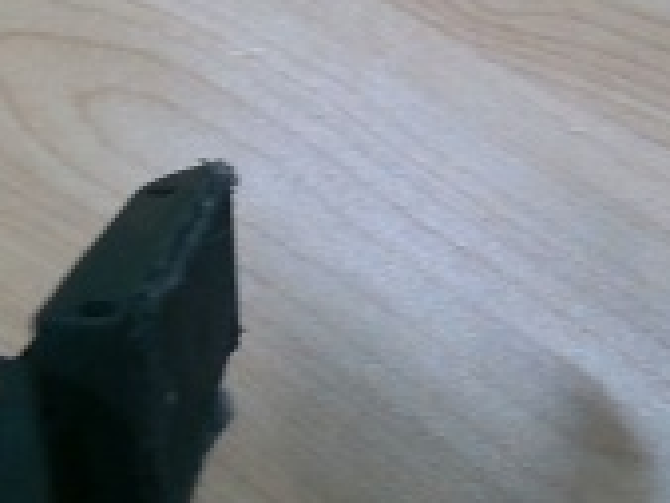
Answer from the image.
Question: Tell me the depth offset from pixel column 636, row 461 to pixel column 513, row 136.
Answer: 1.0 inches.

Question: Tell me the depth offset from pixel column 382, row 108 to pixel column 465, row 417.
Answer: -0.9 inches.

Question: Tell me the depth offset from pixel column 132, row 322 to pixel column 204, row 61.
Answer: 3.1 inches.

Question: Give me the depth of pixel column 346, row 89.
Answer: 5.7 inches.

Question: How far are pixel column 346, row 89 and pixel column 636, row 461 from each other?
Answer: 2.9 inches.

